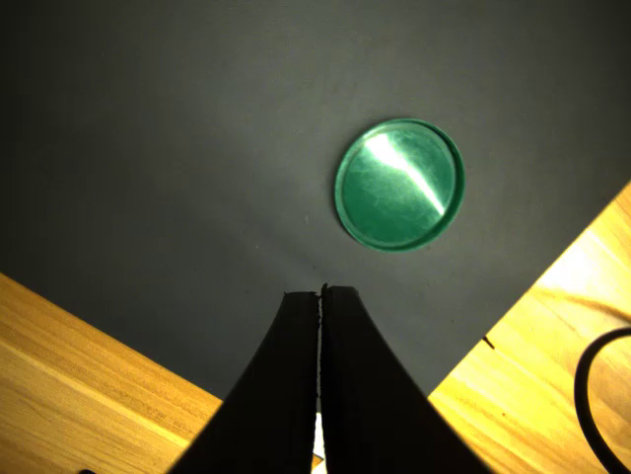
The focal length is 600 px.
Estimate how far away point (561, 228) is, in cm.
35.6
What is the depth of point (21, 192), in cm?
29.9
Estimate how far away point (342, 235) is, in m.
0.333
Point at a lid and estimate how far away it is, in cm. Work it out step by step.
Pixel: (399, 184)
Endpoints: (350, 235), (448, 136)
Size in the image = √((448 − 350)² + (235 − 136)²) = 139 px
True size ≈ 7.6 cm
Depth = focal length × true size ÷ size in the image = 600 × 7.6 ÷ 139 = 32.8 cm
